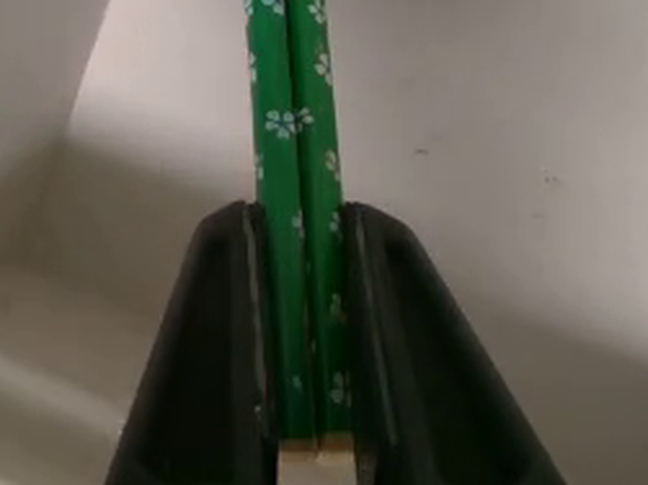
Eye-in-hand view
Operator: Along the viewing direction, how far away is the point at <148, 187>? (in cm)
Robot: The depth is 37.0 cm.
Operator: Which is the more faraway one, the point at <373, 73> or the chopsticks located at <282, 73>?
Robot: Probably the point at <373, 73>.
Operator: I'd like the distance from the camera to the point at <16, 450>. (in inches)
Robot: Close to 8.8 in.
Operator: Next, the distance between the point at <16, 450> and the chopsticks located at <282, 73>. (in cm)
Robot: Close to 14.3 cm.
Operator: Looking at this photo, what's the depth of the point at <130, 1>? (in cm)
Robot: The point at <130, 1> sits about 36.4 cm away.
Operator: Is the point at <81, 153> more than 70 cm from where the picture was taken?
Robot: no
